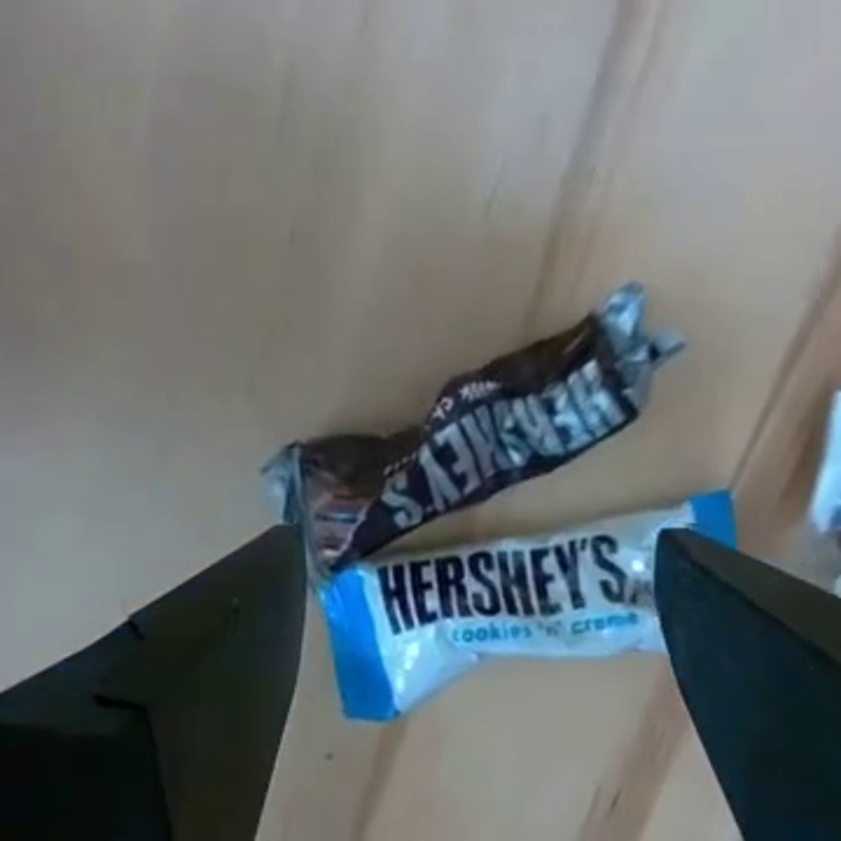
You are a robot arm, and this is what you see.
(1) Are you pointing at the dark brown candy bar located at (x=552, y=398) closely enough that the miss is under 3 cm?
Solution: Yes.
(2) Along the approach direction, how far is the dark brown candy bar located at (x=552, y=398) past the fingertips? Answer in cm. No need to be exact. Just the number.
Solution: 3
